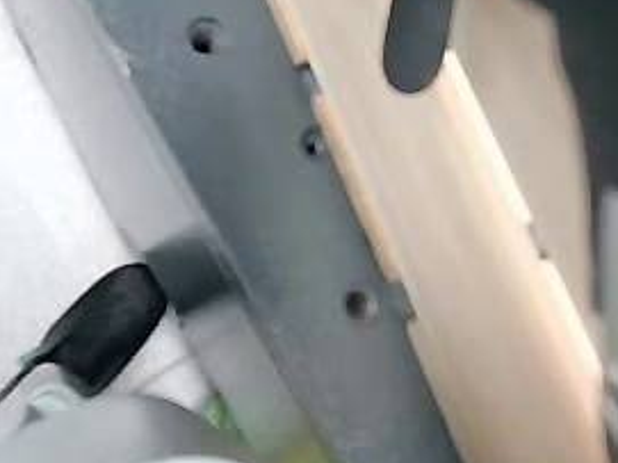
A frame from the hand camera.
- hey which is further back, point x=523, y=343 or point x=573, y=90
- point x=523, y=343
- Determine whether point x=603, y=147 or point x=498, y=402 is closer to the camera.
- point x=603, y=147
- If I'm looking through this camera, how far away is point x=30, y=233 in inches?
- about 25.8 inches
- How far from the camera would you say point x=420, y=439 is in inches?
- about 8.2 inches
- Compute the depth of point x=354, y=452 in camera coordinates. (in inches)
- about 8.0 inches
